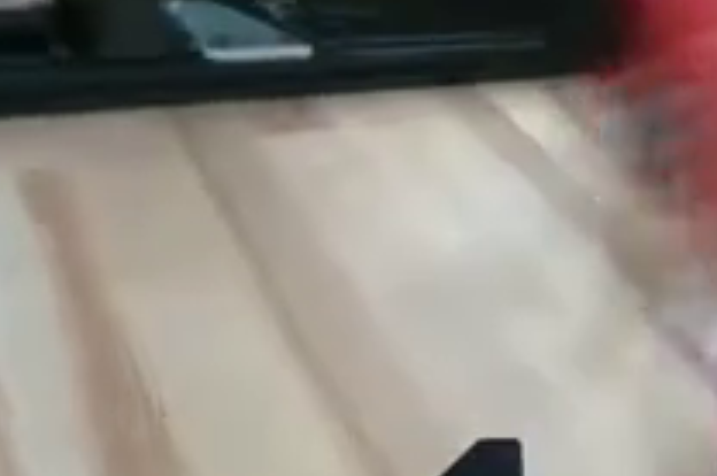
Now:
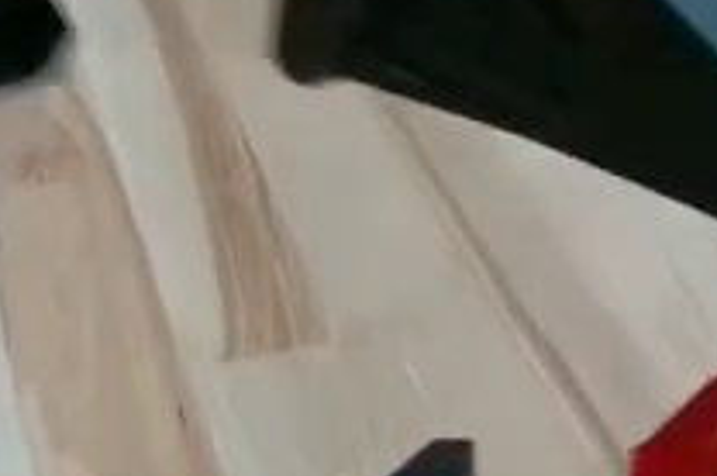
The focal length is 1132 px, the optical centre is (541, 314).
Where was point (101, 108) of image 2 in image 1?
out of view
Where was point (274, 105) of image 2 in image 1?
[175, 340]
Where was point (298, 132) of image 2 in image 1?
[200, 369]
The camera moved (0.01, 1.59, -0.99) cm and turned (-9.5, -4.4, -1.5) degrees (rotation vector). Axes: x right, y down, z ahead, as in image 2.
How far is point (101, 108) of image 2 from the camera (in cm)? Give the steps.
Match in image 1: out of view, so can't triangulate
Estimated depth: about 38.5 cm
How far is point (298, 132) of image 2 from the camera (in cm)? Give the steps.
Match in image 1: (200, 369)
Lens distortion: small
With the camera's turn undone = (200, 369) rotated by (9.5, 4.4, 1.5) degrees = (292, 174)
Parallax in y = 174 - 132 = 42 px
Pixels from centre = 174 - 314 = -140 px
Depth = (focal length * move down - pixels from centre * move ahead) / parallax = (1132 * 1.59 - (-140) * (-0.99)) / 42 = (1799.88 - 138.6) / 42 = 1661.28 / 42 = 39.6 cm
